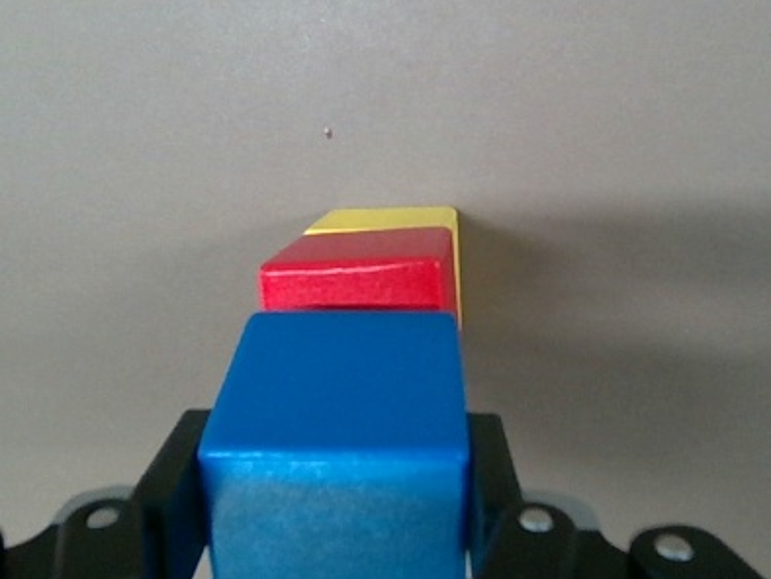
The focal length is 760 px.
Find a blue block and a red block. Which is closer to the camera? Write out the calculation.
Blue block: pixel (337, 433), depth ≈ 13.7 cm
Red block: pixel (362, 267), depth ≈ 18.9 cm
Comparison: 13.7 < 18.9
Closer to the camera: blue block
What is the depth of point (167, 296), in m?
0.312
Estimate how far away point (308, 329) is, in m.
0.173
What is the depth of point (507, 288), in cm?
29.5
